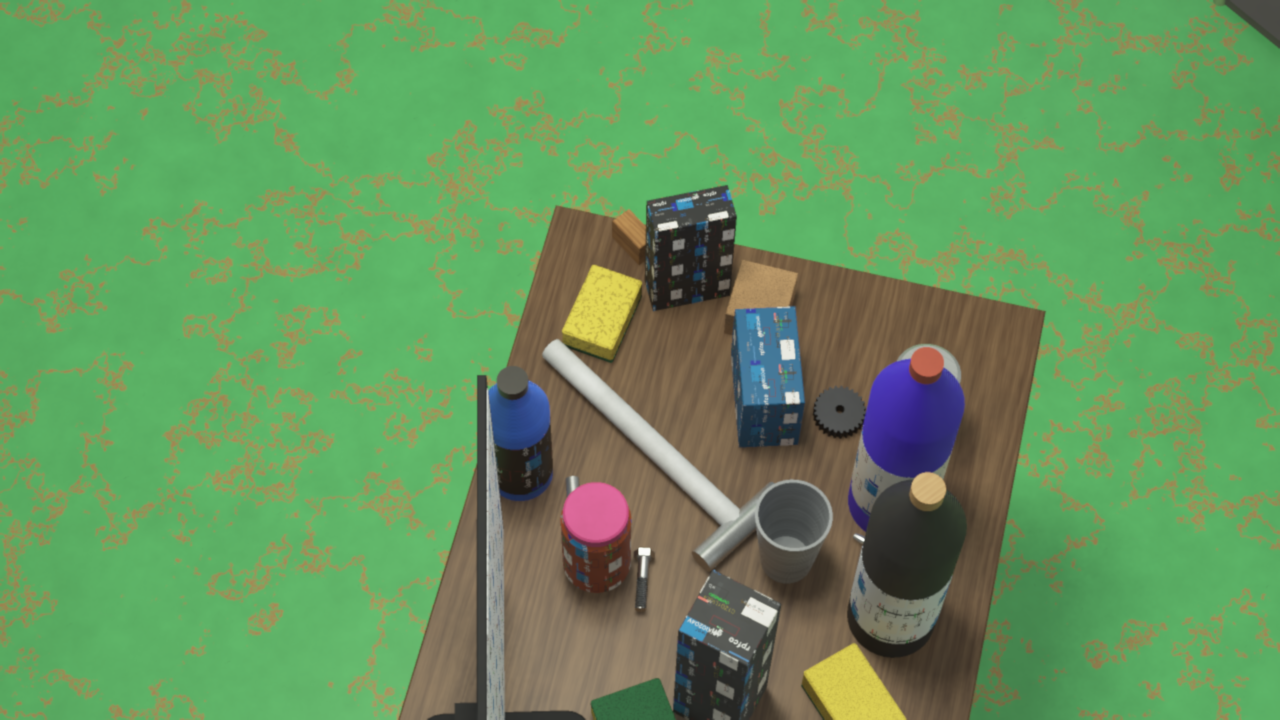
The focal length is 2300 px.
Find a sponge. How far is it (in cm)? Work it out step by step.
Pixel: (602, 313)
Endpoints: (584, 353), (619, 273)
Apparent size = sqrt((619 - 584)^2 + (353 - 273)^2) = 87 px
True size: about 9.5 cm
Depth = focal length * true size / apparent size = 2300 * 9.5 / 87 = 251.1 cm
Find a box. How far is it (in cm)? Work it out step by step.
Pixel: (689, 247)
Endpoints: (645, 256), (734, 239)
Apparent size = sqrt((734 - 645)^2 + (256 - 239)^2) = 91 px
True size: about 9.3 cm
Depth = focal length * true size / apparent size = 2300 * 9.3 / 91 = 235.1 cm
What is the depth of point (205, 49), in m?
3.402
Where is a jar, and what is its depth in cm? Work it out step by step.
Pixel: (596, 537)
Endpoints: (561, 537), (630, 537)
Apparent size = 630 - 561 = 69 px
True size: about 6.6 cm
Depth = focal length * true size / apparent size = 2300 * 6.6 / 69 = 220.0 cm
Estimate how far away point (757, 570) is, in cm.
231.0
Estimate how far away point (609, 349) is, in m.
2.388
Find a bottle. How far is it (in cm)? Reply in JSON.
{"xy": [521, 435], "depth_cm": 221.1}
